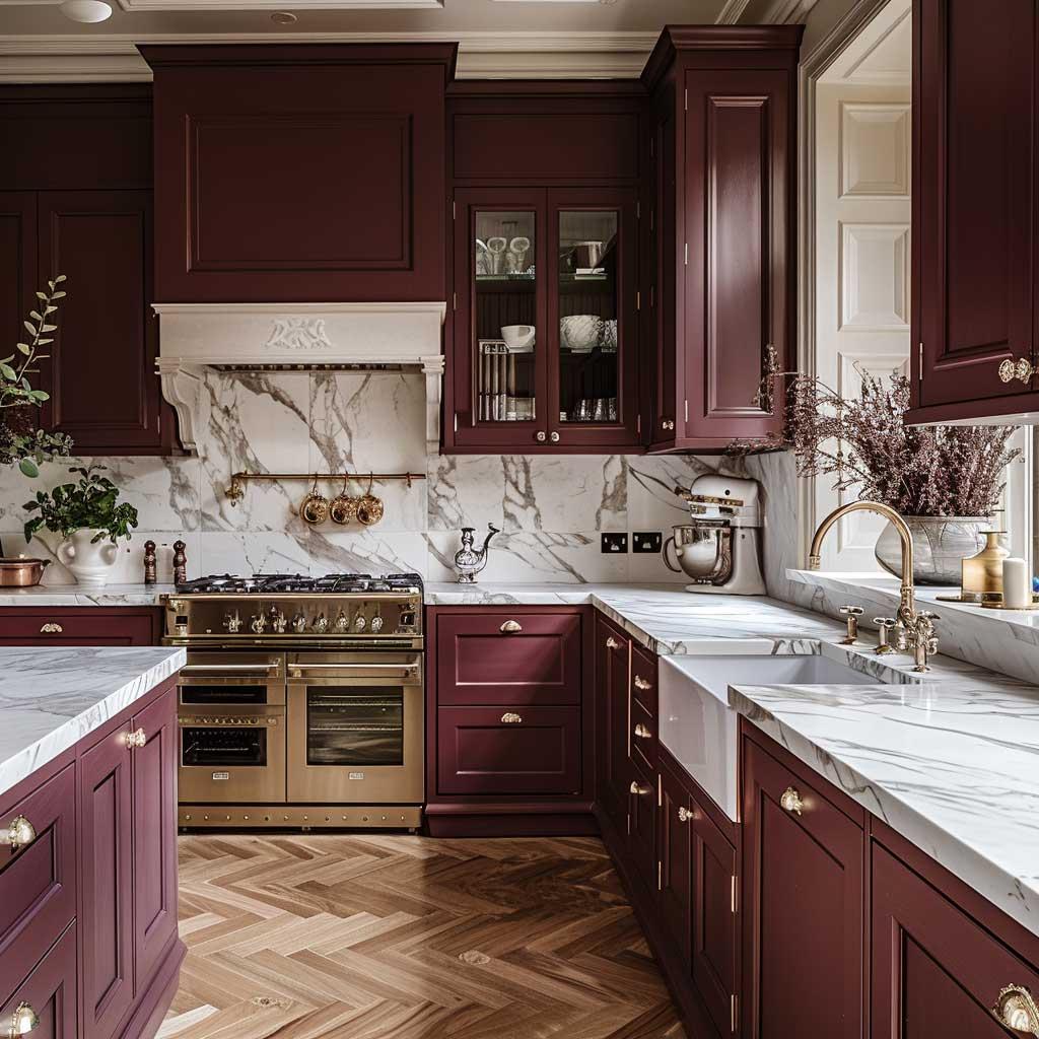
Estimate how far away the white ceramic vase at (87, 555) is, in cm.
373.8
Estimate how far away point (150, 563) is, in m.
3.885
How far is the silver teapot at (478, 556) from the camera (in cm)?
382.2
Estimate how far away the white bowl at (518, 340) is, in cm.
362.7
